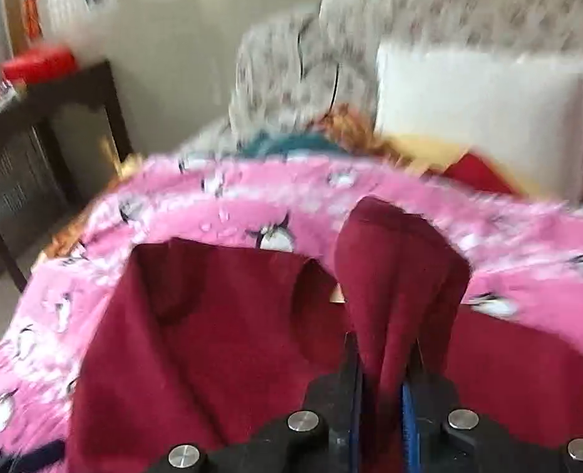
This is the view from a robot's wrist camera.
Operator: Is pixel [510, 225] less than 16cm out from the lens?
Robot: No.
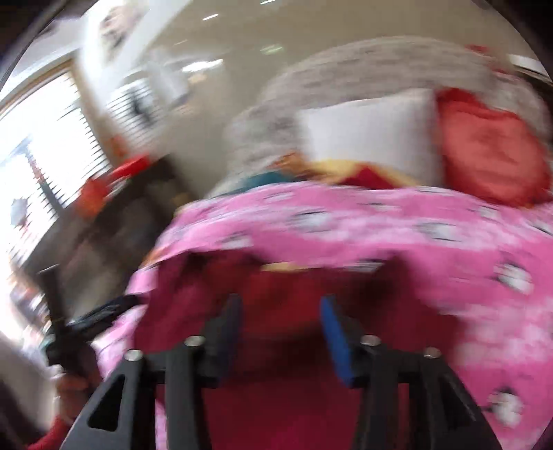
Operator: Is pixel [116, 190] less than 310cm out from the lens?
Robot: Yes.
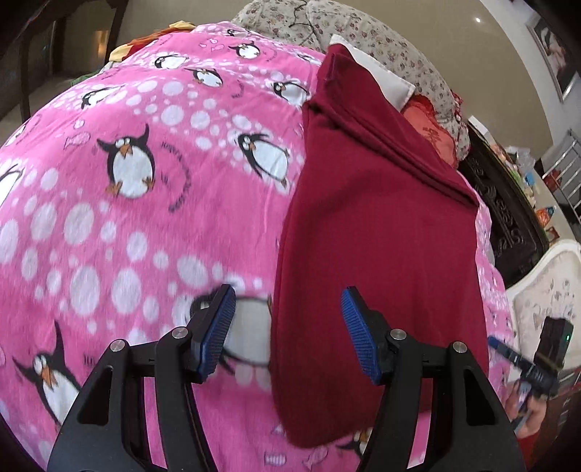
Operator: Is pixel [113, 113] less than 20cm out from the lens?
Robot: Yes.
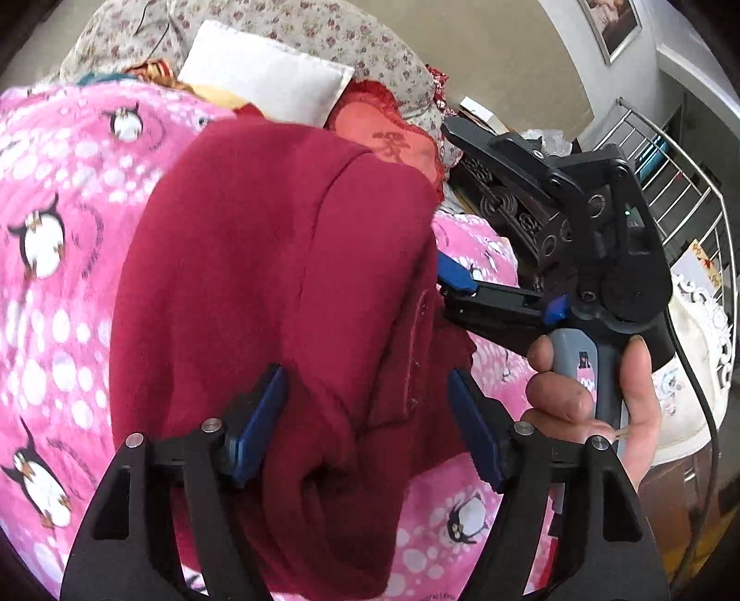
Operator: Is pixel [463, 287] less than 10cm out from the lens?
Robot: No.
